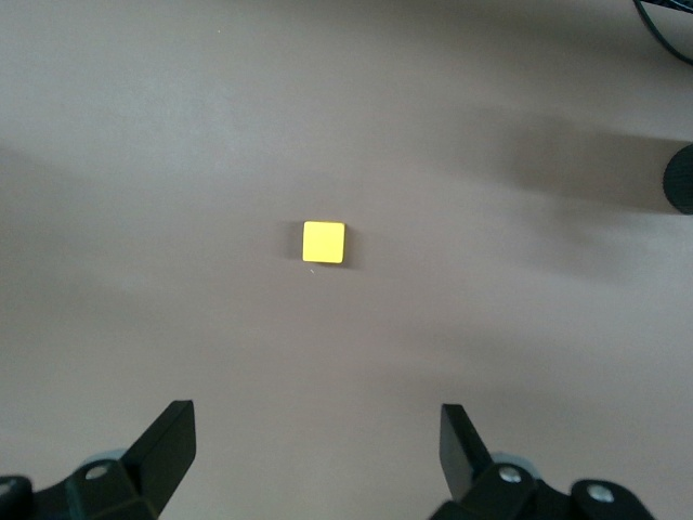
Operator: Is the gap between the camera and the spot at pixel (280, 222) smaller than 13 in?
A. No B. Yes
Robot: A
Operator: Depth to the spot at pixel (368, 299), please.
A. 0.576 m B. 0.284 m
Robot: A
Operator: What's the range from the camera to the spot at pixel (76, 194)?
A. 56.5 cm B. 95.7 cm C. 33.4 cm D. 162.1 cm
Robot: A
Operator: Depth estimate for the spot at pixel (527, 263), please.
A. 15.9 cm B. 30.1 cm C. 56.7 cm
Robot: C
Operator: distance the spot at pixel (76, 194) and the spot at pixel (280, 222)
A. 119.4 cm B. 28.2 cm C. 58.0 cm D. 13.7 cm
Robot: B
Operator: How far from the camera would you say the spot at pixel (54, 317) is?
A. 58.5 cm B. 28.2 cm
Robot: A
